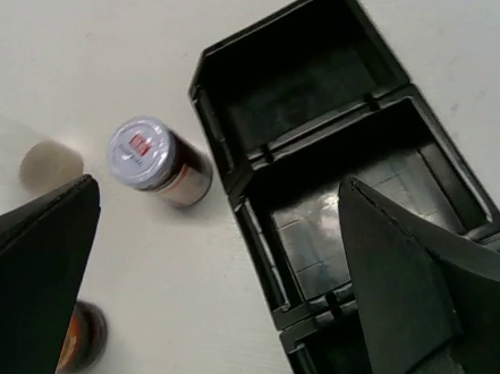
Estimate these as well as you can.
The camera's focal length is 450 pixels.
* **the silver-lidded jar @ (152, 160) sideways distance from gripper:** 6cm to the left.
* **end effector approach distance the silver-lidded jar @ (152, 160):** 13cm.
